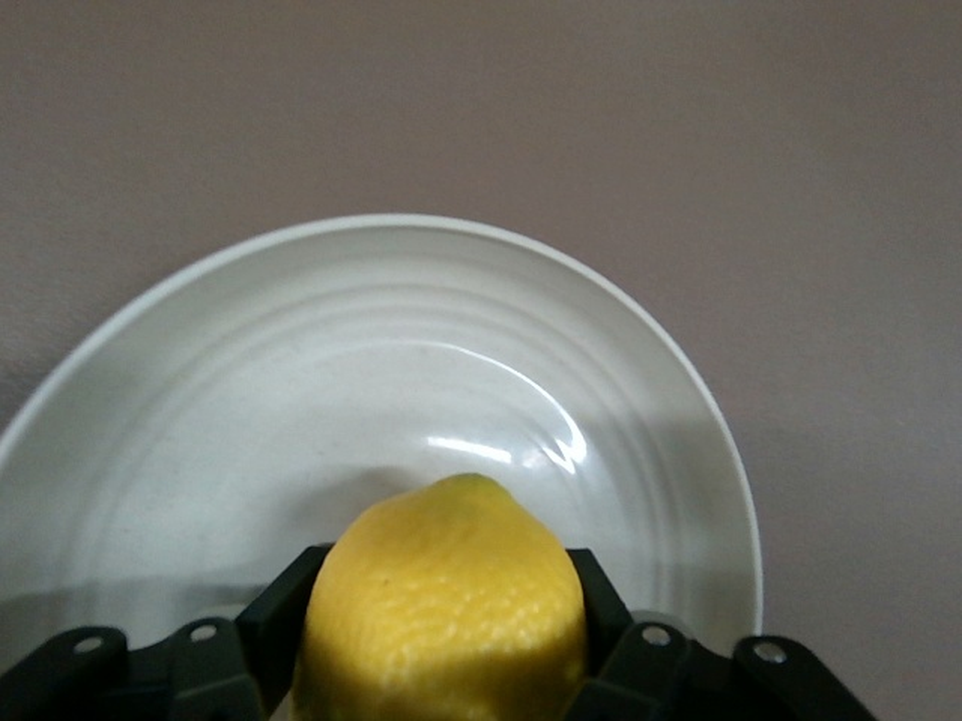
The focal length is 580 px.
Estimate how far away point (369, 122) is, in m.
0.17
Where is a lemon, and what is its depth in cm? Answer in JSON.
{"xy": [445, 612], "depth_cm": 10.8}
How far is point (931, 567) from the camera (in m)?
0.23
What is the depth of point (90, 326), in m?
0.14
